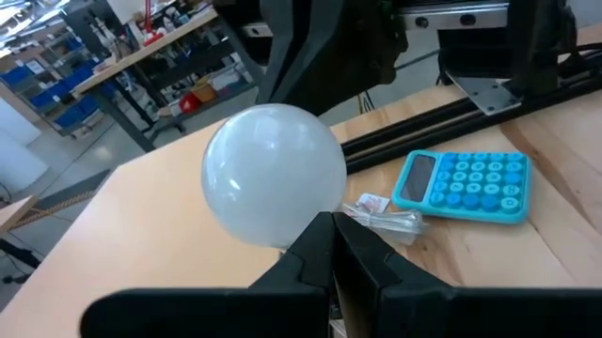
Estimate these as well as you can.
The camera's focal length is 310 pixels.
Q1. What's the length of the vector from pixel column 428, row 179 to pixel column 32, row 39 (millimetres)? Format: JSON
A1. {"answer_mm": 6143}

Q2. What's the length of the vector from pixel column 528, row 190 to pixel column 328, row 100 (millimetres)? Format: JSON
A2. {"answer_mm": 306}

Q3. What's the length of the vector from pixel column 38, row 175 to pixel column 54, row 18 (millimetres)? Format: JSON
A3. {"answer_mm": 2309}

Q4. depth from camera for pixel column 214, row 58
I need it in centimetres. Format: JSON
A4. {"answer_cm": 255.8}

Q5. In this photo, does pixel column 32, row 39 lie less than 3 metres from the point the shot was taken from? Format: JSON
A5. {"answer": false}

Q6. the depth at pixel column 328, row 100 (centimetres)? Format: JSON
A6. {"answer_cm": 16.2}

